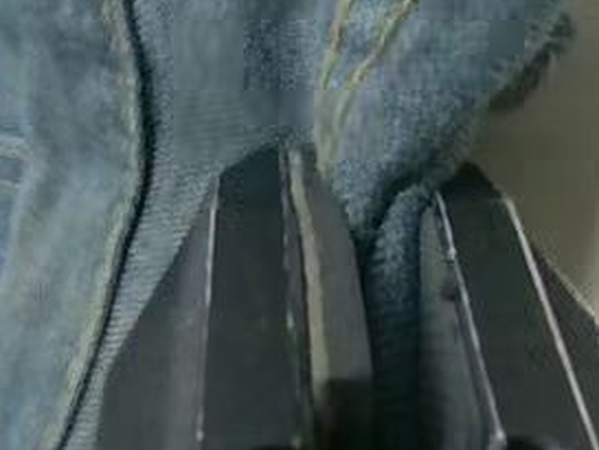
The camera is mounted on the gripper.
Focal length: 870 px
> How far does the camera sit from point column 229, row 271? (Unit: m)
0.067 m
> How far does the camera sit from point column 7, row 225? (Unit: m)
0.136 m
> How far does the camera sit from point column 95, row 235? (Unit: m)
0.116 m
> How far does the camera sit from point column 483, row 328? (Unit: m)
0.064 m
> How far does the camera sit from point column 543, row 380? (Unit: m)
0.062 m
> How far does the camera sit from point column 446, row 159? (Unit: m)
0.075 m
